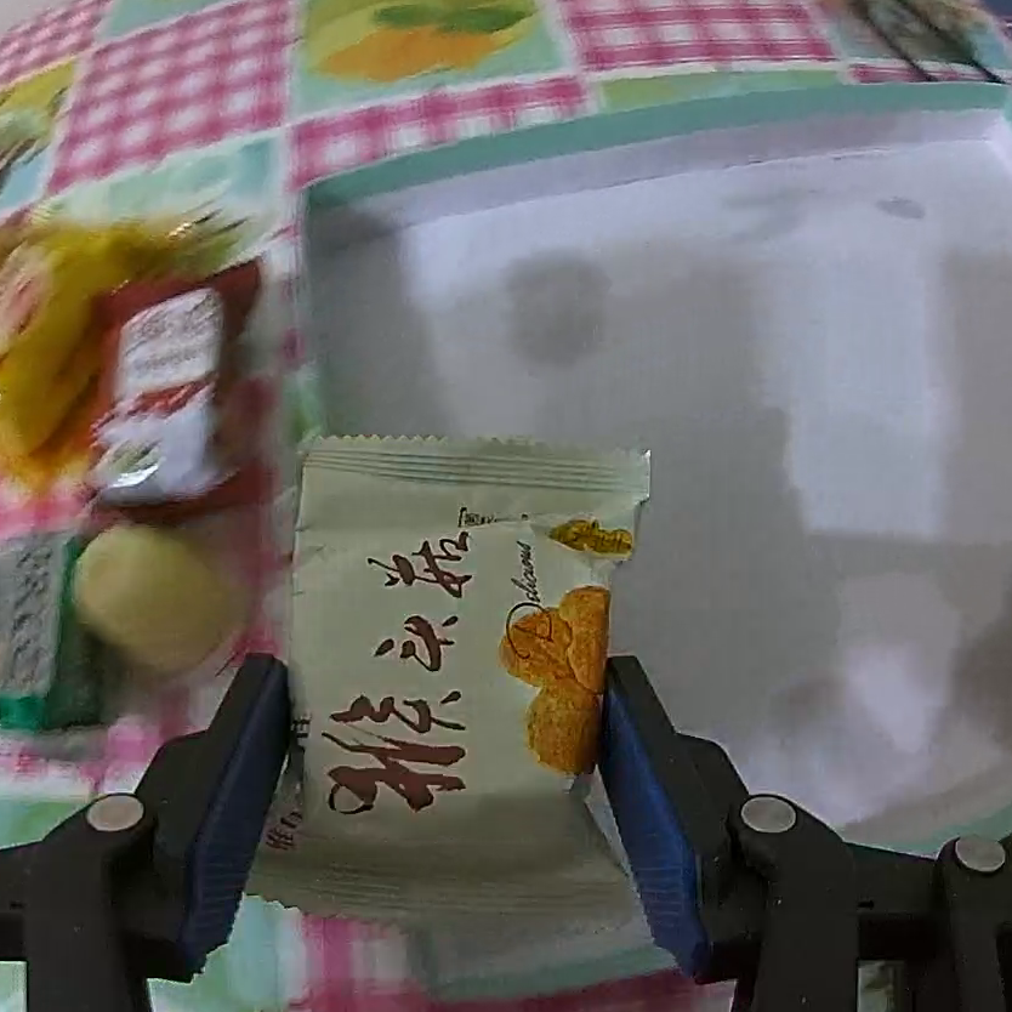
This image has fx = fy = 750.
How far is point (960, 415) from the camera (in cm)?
18.6
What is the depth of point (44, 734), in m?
0.166
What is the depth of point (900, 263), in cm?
21.1
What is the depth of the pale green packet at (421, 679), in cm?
11.5
